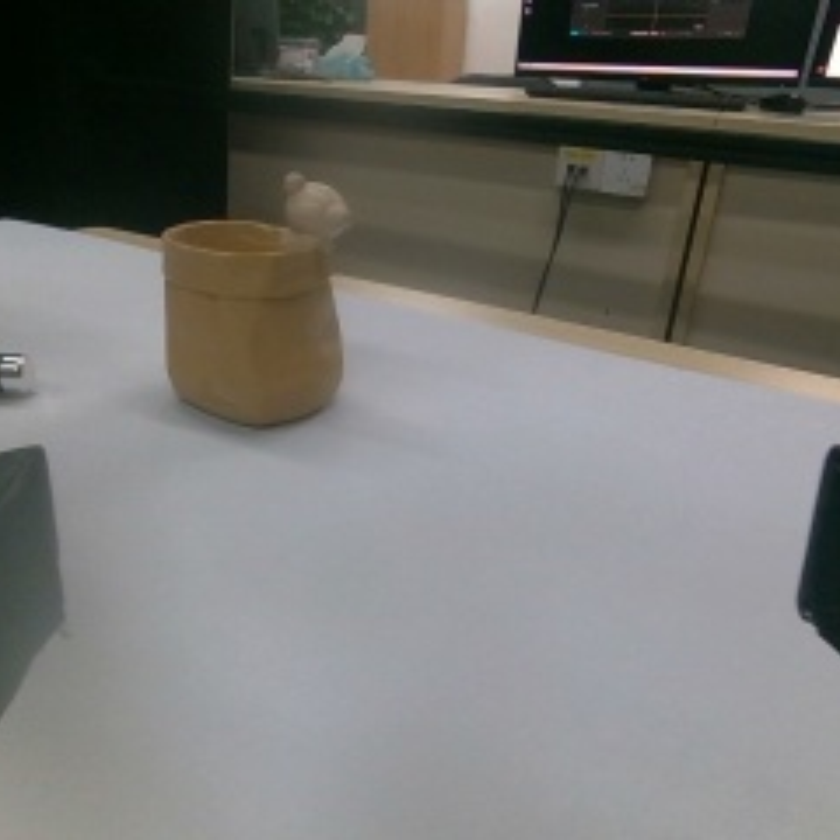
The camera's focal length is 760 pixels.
- Would the cup make it through a 10 cm-wide passage?
A. No
B. Yes
- B. Yes
- Tell me the distance from the viewpoint to the cup.
A. 68 cm
B. 33 cm
- B. 33 cm
